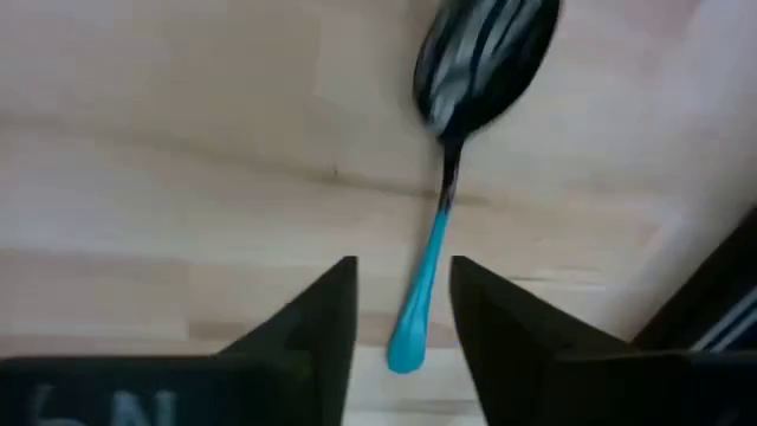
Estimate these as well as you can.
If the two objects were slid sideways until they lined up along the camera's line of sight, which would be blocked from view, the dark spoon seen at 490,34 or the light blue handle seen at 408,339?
the light blue handle
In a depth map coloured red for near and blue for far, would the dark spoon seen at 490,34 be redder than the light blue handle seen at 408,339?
yes
